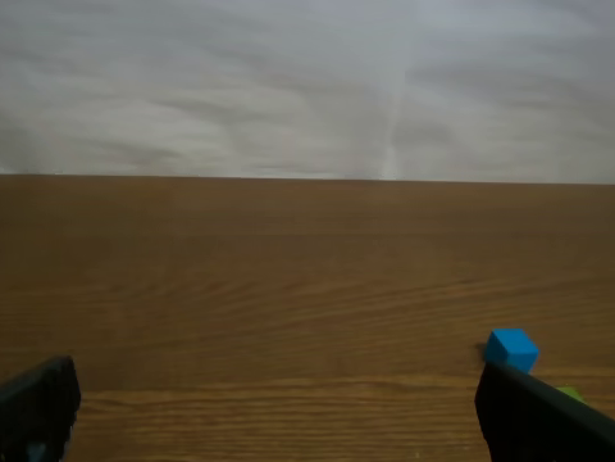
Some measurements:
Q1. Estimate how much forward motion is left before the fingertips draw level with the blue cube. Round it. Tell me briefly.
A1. 19 cm in the pointing direction.

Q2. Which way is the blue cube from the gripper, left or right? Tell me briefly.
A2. Confirmed: right.

